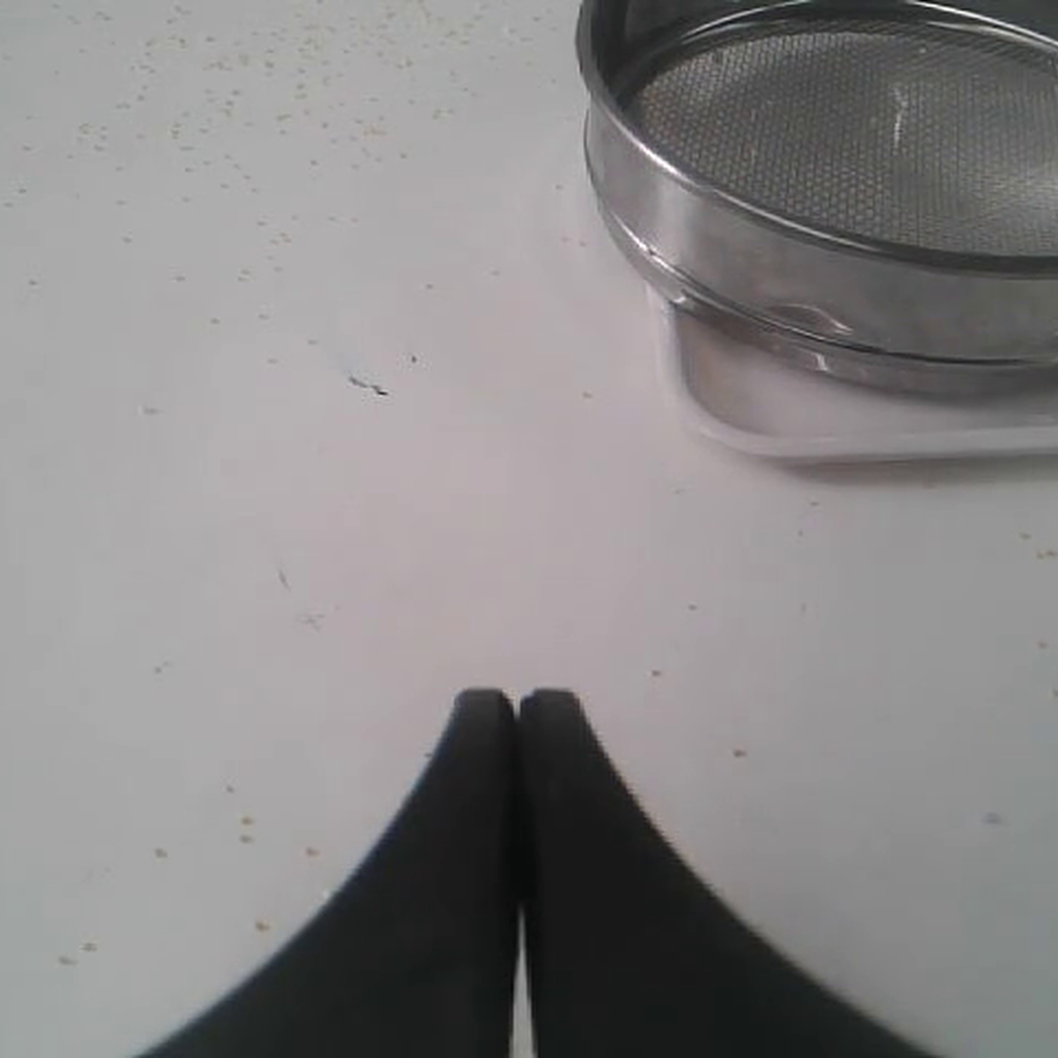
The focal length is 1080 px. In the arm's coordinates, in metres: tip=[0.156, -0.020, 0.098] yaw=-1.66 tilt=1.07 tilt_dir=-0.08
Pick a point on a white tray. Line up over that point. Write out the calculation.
White tray: at (770, 408)
Where the gripper would land: (516, 1038)
Offset right in the picture ~ 0.073 m
Offset up in the picture ~ 0.160 m
Picture right, in the arm's axes = (cos(yaw), sin(yaw)) = (cos(-1.66), sin(-1.66)) = (-0.089, -0.996)
Picture up, in the arm's axes = (-sin(yaw), cos(yaw)) = (0.996, -0.089)
Move = offset right * picture right + offset up * picture up = 0.073 * (-0.089, -0.996) + 0.160 * (0.996, -0.089) = (0.153, -0.087) m
Goal = tip + move = (0.156, -0.020) + (0.153, -0.087) = (0.309, -0.107) m
Length of the move = sqrt(0.153**2 + (-0.087)**2) = 0.176 m
Lined up already (within 0.02 m)? 0.176 >= 0.02, so no
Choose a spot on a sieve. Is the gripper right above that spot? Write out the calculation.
Sieve: at (926, 197)
Where the gripper would land: (516, 1038)
Offset right in the picture ~ 0.129 m
Offset up in the picture ~ 0.233 m
Picture right, in the arm's axes = (cos(yaw), sin(yaw)) = (cos(-1.66), sin(-1.66)) = (-0.089, -0.996)
Picture up, in the arm's axes = (-sin(yaw), cos(yaw)) = (0.996, -0.089)
Move = offset right * picture right + offset up * picture up = 0.129 * (-0.089, -0.996) + 0.233 * (0.996, -0.089) = (0.221, -0.149) m
Goal = tip + move = (0.156, -0.020) + (0.221, -0.149) = (0.377, -0.169) m
Length of the move = sqrt(0.221**2 + (-0.149)**2) = 0.267 m
Lined up (within 0.02 m)? 0.267 >= 0.02, so no
